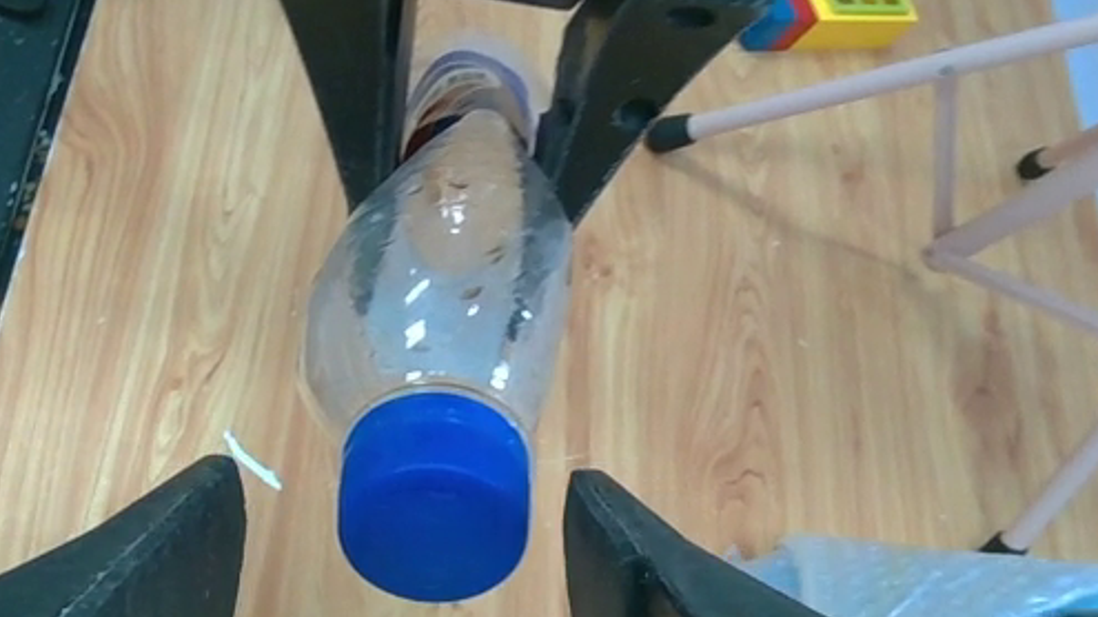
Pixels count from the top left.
Question: Planning a pinch grasp on the blue cap: how wide is it? Reply in plain English.
Answer: Edge to edge, the blue cap spans 1.1 inches.

Question: Out of the blue cap and the tripod, which one is the farther away? Reply in plain English.
Answer: Of the blue cap and the tripod, the more remote from the camera is the tripod.

Question: width of the blue-labelled bottle? Reply in plain English.
Answer: The breadth of the blue-labelled bottle is about 1.8 inches.

Question: Let me check the distance from the blue-labelled bottle at 438,294 to the blue cap at 438,487. Reply in plain English.
Answer: As the crow flies, the blue-labelled bottle at 438,294 to the blue cap at 438,487 is 1.5 inches.

Question: Work out how far the blue-labelled bottle is from the camera's viewpoint. Reply in plain English.
Answer: The blue-labelled bottle sits 6.3 inches from the camera.

